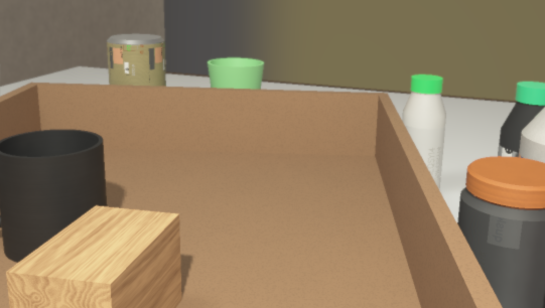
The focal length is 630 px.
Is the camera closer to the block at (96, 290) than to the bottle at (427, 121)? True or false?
True
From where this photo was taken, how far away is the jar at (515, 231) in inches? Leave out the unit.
14.4
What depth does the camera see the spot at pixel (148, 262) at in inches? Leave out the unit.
14.4
